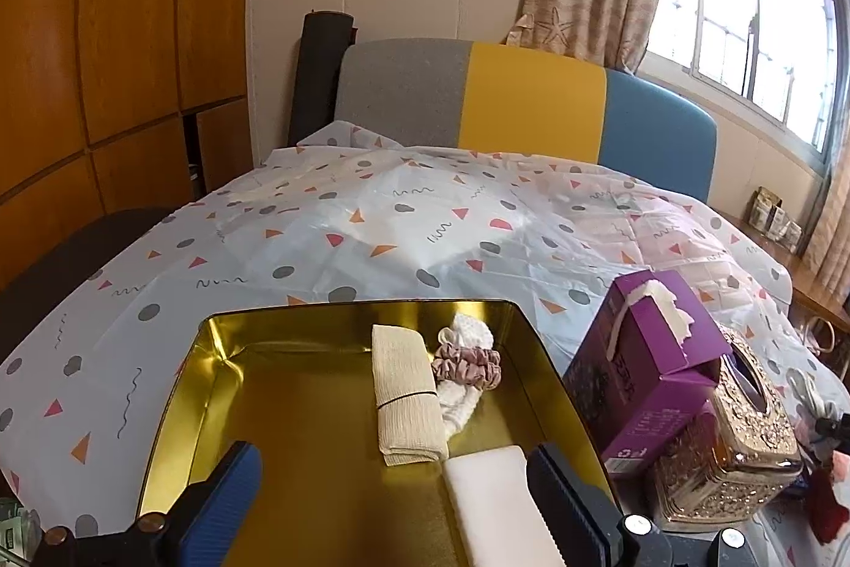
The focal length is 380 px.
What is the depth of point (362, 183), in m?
0.587
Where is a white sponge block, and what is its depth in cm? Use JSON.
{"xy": [500, 525], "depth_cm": 20.4}
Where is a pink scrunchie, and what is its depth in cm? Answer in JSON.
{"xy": [467, 368], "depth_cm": 27.8}
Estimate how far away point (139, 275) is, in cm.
45.4
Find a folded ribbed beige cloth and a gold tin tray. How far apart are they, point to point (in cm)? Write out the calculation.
Folded ribbed beige cloth: at (406, 402), depth ≈ 25.3 cm
Gold tin tray: at (182, 402), depth ≈ 24.3 cm
Gap across the image ≈ 16.3 cm
Depth gap = 25.3 − 24.3 = 1.0 cm
Straight-line distance = √(gap across the image² + depth gap²) = √(16.3² + 1.0²) = 16.3 cm
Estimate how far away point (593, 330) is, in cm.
26.8
